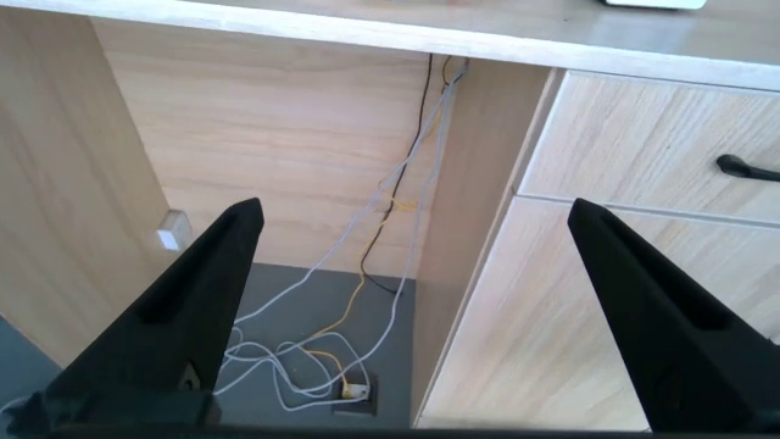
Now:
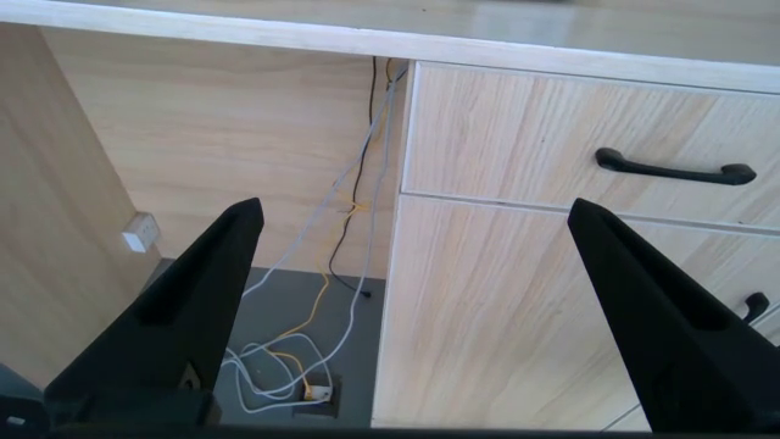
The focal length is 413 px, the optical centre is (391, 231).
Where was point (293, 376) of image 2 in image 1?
[330, 374]
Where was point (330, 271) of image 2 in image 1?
[362, 271]
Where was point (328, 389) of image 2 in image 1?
[365, 388]
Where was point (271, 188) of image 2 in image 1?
[312, 187]
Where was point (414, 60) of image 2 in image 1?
[566, 69]
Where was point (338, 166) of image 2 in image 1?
[380, 167]
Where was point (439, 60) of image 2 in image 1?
[589, 69]
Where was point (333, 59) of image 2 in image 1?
[387, 62]
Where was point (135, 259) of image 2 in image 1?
[168, 257]
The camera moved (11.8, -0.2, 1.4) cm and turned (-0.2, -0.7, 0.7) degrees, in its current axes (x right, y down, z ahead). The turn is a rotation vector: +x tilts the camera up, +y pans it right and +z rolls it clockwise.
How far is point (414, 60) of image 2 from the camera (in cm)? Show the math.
In image 1: (566, 69)
Lens distortion: small
Corrected for the turn = (566, 69) rotated by (0.2, 0.7, -0.7) degrees = (570, 64)
Parallax in x = 570 - 414 = 156 px
Pixels from centre = 570 - 391 = 179 px
Depth = (focal length · move right - pixels from centre · move ahead) / parallax = (413 · 11.8 - 179 · 1.4) / 156 = (4873.4 - 250.6) / 156 = 4622.8 / 156 = 29.6 cm
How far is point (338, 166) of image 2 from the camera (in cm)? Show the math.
In image 1: (380, 167)
Lens distortion: small
Corrected for the turn = (380, 167) rotated by (0.2, 0.7, -0.7) degrees = (384, 166)
Parallax in x = 384 - 338 = 46 px
Pixels from centre = 384 - 391 = -7 px
Depth = (focal length · move right - pixels from centre · move ahead) / parallax = (413 · 11.8 - (-7) · 1.4) / 46 = (4873.4 - (-9.8)) / 46 = 4883.2 / 46 = 106.2 cm
